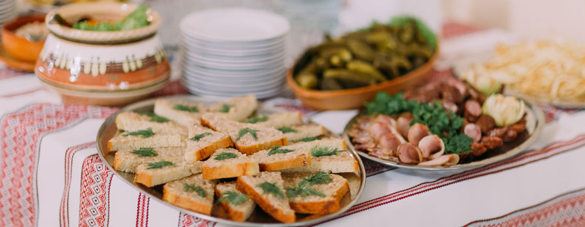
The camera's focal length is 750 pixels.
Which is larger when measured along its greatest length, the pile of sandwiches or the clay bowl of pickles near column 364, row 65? the pile of sandwiches
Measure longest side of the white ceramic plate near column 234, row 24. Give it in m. 0.22 metres
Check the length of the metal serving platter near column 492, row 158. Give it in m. 0.32 metres
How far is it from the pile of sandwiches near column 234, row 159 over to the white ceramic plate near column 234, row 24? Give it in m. 0.50 metres
